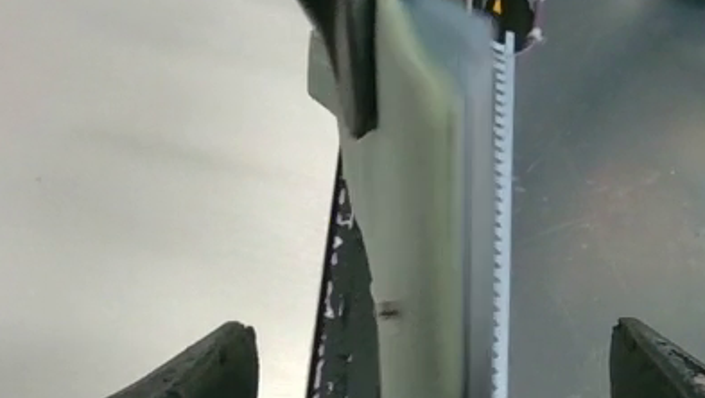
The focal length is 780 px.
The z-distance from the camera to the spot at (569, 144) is 24.1 in.
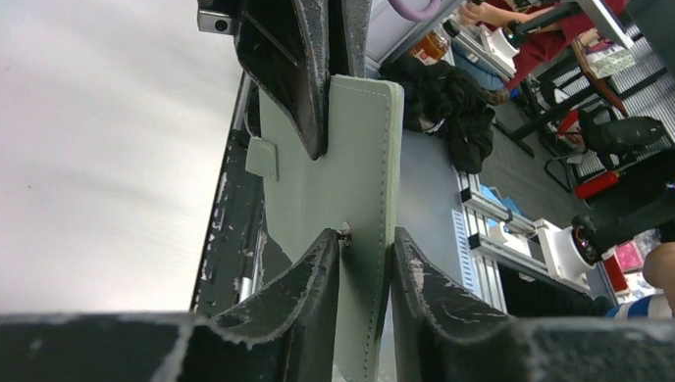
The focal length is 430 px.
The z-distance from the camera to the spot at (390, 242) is 5.2 in.
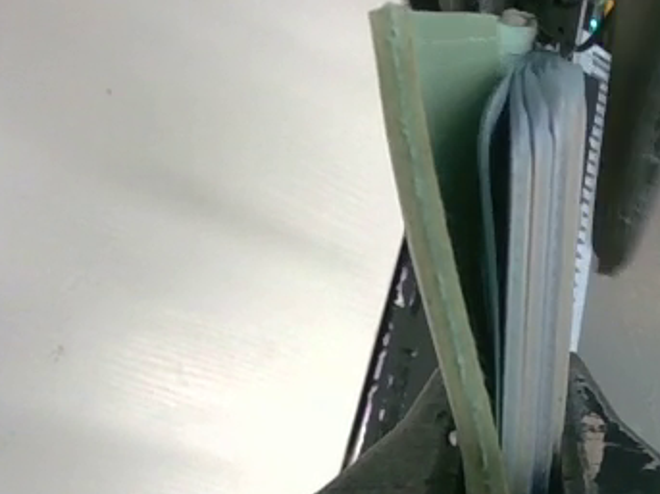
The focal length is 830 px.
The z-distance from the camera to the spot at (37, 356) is 15.8 in.
